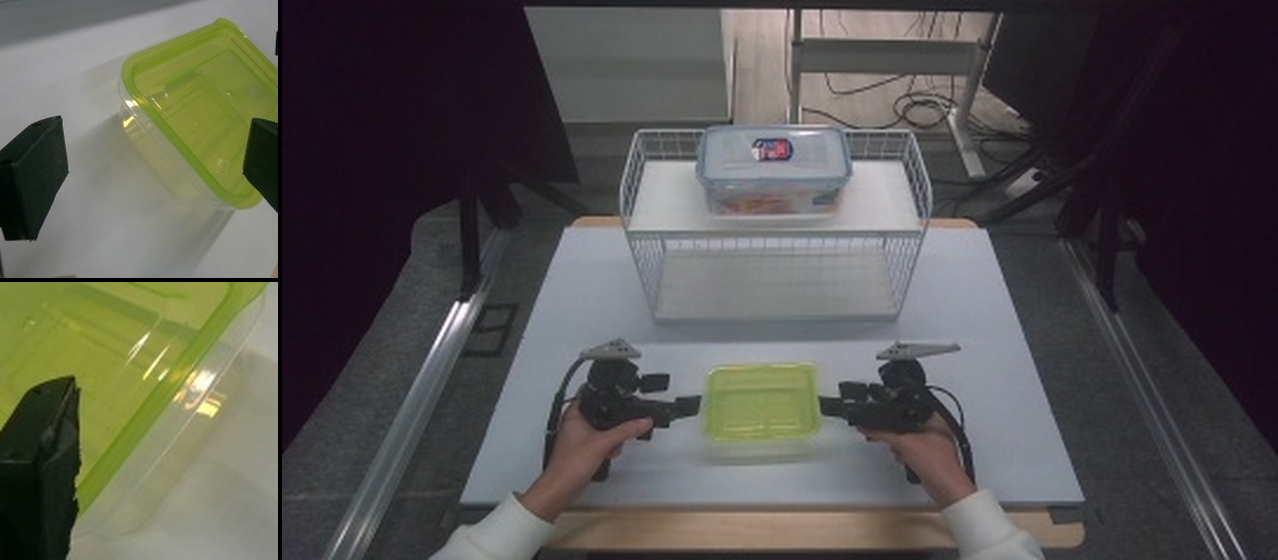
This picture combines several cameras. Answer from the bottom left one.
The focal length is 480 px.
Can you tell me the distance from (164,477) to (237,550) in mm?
38

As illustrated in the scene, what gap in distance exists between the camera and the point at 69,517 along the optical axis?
0.092 meters

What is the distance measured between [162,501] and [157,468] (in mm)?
13

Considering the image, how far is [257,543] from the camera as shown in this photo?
0.495 feet

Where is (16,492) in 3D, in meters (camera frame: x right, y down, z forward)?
(-0.018, 0.011, 0.072)

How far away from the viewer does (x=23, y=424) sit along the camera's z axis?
0.273ft

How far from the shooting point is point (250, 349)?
0.603 ft

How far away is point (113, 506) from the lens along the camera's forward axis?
0.180 m

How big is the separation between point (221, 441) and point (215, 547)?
0.121ft

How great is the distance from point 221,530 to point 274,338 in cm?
7.5

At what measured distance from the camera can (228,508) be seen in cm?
16.0

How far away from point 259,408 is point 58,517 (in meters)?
0.107

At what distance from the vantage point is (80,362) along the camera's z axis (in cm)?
20.6

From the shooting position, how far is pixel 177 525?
6.51 inches

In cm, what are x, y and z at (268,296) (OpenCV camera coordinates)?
(5.3, -5.1, 19.1)

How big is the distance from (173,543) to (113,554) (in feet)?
0.075

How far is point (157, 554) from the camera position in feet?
0.539

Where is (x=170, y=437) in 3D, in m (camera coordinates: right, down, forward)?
(0.012, 0.006, 0.177)
